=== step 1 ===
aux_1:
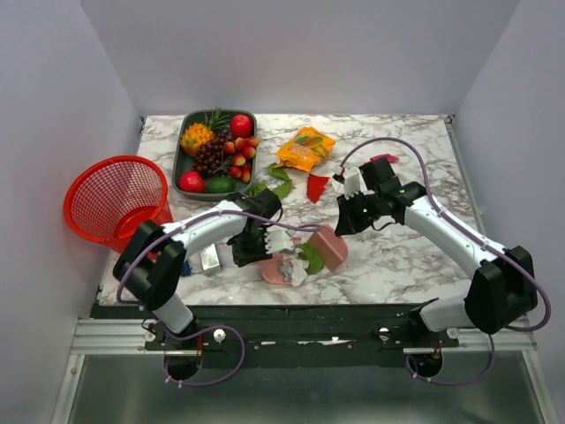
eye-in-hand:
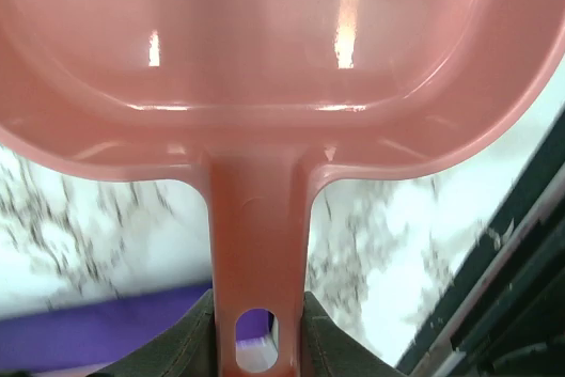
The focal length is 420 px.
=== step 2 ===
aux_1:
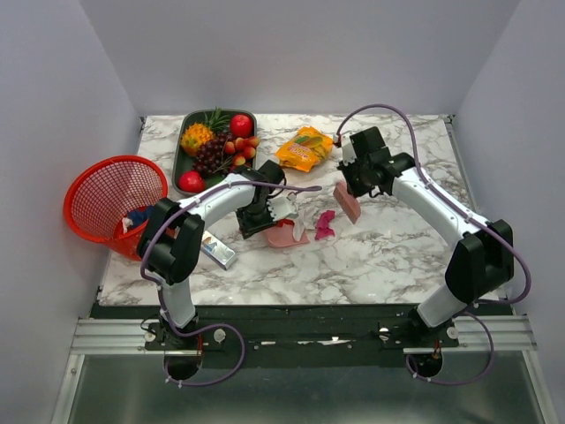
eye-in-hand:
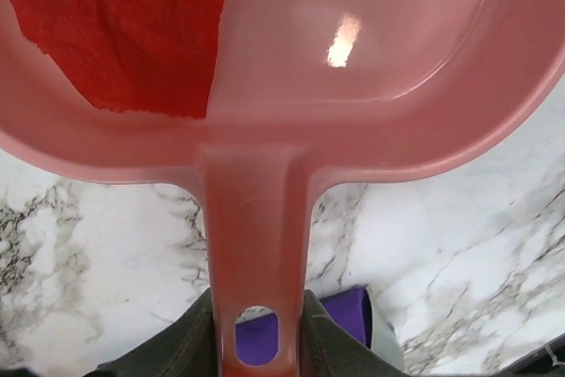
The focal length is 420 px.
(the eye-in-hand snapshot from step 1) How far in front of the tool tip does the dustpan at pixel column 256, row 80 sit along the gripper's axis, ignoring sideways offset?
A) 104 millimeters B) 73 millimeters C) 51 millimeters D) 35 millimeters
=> D
